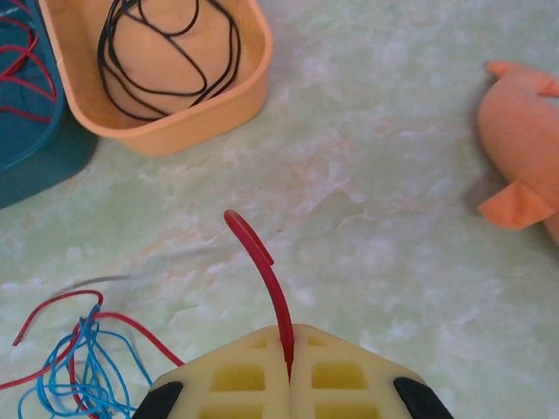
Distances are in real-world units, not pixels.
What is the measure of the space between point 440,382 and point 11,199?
14.76 inches

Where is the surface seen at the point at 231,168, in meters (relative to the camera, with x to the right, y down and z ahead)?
(-0.045, -0.038, 0.304)

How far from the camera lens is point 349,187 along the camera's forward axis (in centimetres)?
29.3

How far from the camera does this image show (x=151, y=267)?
28.3 centimetres

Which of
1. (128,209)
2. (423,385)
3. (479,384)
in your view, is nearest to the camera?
(423,385)

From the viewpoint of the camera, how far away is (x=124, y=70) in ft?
1.10

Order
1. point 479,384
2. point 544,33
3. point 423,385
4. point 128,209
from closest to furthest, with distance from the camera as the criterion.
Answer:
1. point 423,385
2. point 479,384
3. point 128,209
4. point 544,33

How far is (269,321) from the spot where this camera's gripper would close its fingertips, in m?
0.18

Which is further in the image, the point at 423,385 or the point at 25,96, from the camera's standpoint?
the point at 25,96

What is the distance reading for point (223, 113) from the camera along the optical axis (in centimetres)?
26.9

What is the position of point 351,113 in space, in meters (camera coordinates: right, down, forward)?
(0.064, -0.089, 0.312)

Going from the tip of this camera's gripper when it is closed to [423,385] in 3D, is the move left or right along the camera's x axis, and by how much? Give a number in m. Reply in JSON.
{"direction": "right", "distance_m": 0.024}

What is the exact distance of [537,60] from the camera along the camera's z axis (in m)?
0.32

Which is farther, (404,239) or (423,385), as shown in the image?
(404,239)

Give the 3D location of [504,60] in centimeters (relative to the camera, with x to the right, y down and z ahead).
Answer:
(21.1, -14.2, 31.9)

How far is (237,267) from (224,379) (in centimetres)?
21.0

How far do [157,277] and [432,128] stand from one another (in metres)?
0.27

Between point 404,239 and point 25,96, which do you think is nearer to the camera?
point 404,239

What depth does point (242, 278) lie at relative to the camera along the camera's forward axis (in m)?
0.28

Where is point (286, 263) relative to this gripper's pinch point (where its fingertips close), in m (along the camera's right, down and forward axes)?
(0.002, 0.007, 0.185)

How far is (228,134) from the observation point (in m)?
0.31

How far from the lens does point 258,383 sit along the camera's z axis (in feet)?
0.23

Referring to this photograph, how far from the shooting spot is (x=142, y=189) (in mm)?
303

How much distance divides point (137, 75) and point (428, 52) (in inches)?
11.21

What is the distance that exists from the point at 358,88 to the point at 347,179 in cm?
9.2

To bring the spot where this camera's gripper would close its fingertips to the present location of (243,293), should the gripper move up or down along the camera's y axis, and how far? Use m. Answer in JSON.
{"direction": "down", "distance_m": 0.031}

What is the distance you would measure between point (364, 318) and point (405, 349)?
0.04m
